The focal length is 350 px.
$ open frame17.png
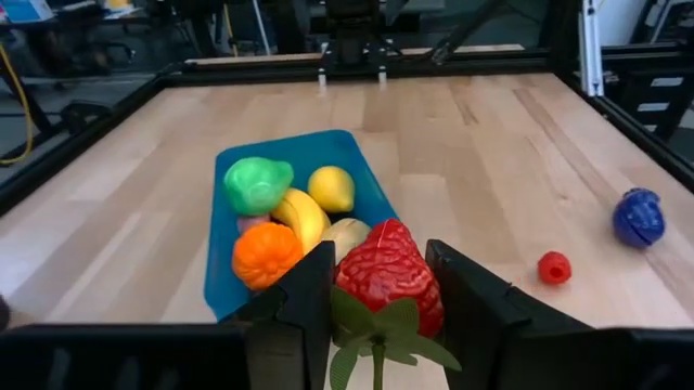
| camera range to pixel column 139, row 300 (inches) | 11 |
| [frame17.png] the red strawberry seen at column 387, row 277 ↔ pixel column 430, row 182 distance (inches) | 12 |
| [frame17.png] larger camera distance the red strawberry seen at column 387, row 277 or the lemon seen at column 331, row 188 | lemon |
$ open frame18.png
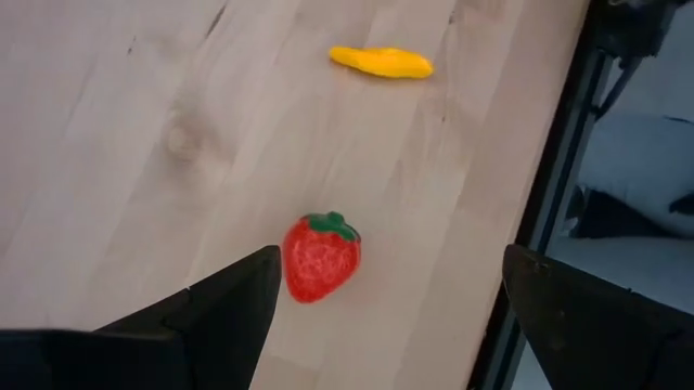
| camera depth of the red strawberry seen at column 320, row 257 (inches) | 7 |
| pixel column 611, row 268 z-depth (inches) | 9 |
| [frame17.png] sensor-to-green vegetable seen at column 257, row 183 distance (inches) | 11 |
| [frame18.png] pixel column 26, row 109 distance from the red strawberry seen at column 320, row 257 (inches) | 7 |
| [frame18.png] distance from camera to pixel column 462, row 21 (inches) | 9 |
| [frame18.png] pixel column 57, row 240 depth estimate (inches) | 8 |
